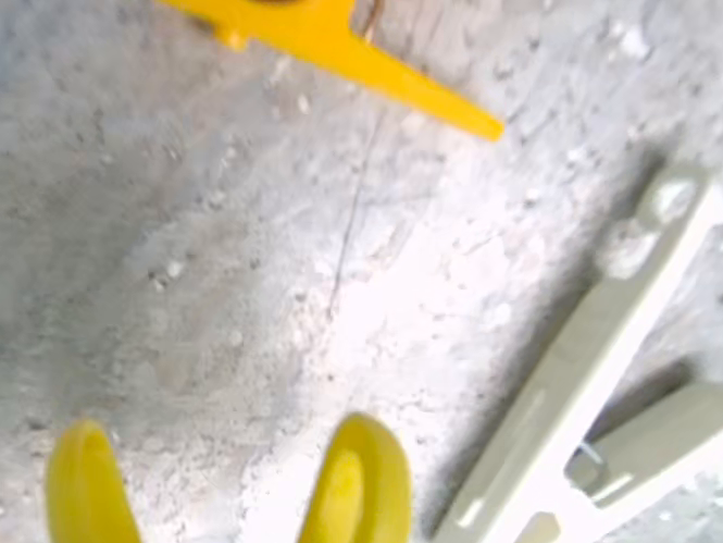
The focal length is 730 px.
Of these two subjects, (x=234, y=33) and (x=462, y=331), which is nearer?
(x=234, y=33)

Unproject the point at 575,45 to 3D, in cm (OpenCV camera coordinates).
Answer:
(3.3, -3.4, 12.9)

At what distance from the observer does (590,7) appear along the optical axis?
12.8cm

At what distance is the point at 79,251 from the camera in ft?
0.38

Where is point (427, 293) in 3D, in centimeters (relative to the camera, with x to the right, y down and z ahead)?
(1.0, 0.4, 13.4)

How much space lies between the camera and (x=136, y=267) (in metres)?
0.12

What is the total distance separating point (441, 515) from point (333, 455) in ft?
0.19

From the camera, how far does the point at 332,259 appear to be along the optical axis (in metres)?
0.13

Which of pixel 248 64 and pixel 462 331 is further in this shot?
pixel 462 331

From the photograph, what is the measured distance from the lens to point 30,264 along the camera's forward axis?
0.11 m

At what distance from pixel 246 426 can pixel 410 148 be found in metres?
0.05

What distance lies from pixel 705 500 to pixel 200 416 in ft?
0.34

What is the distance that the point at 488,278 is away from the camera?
0.14 m

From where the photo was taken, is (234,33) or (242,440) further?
(242,440)

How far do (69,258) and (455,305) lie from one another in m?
0.07

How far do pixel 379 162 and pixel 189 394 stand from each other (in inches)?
1.97

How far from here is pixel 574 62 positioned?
0.13 metres

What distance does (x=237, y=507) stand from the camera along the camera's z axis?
0.444ft

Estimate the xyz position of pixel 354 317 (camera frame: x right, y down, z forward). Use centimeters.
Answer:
(-0.2, 0.8, 13.2)

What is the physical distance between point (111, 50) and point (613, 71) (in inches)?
3.24

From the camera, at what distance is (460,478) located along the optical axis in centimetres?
14.7
